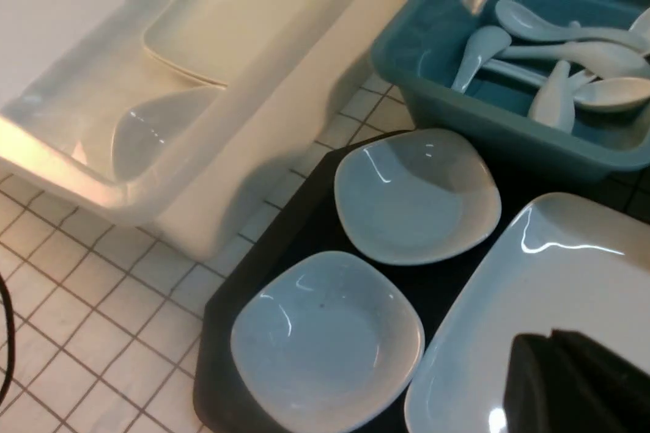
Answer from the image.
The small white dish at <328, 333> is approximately 12.7 centimeters in width.
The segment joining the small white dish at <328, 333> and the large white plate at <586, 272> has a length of 20.1 centimeters.
